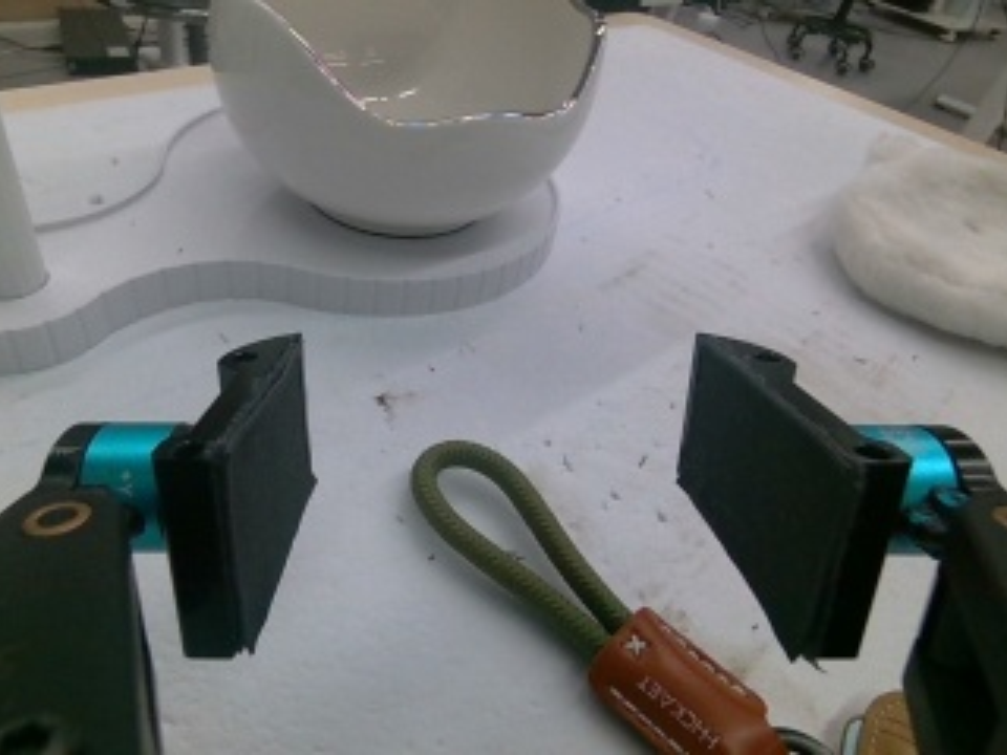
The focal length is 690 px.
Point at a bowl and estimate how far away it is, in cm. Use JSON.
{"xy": [407, 102], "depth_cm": 29.2}
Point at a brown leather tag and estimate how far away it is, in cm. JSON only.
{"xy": [665, 687], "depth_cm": 14.5}
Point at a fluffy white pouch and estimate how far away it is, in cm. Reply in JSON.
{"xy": [967, 231], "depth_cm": 31.1}
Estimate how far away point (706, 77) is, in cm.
51.1
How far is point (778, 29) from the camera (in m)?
3.392
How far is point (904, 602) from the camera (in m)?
0.185
